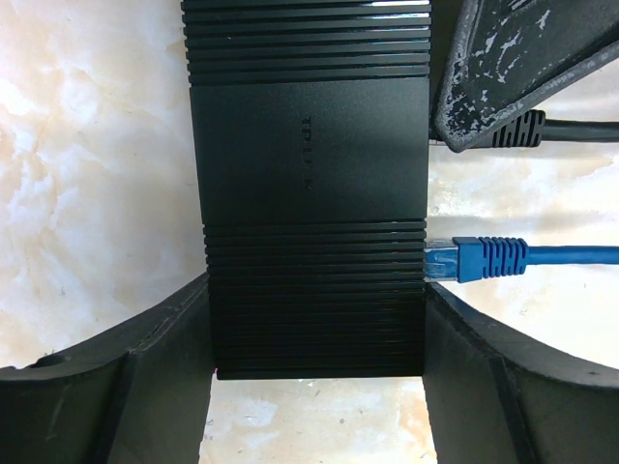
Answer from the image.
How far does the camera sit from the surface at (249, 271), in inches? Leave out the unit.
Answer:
4.9
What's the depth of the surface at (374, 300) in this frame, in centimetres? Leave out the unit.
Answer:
12.5
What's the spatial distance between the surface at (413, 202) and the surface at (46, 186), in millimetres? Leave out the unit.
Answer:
122
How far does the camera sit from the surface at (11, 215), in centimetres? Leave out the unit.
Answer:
14.5
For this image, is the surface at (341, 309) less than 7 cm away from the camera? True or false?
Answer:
False.
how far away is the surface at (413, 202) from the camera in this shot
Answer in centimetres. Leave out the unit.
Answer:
11.9
